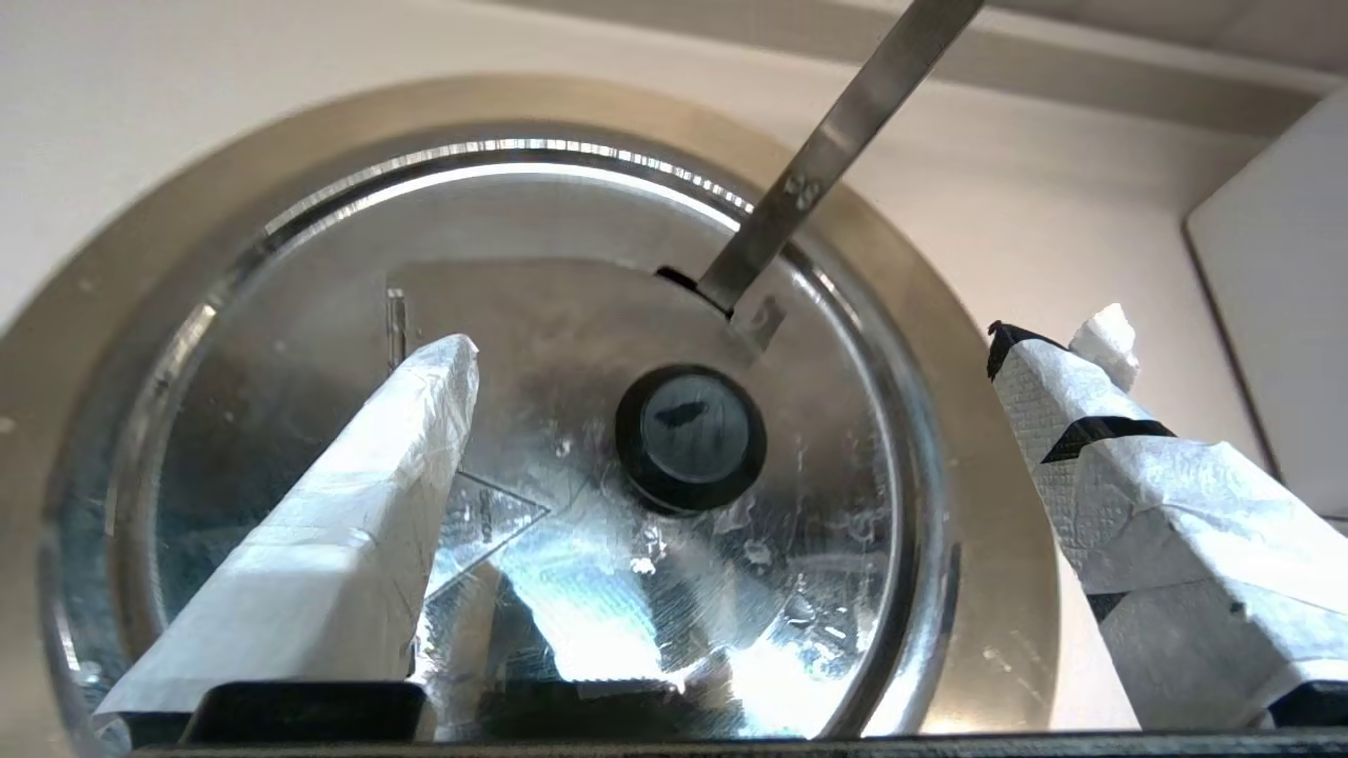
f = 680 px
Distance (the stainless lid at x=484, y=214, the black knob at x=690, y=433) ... 4.0 inches
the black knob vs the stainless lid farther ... the stainless lid
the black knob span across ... 1.7 inches
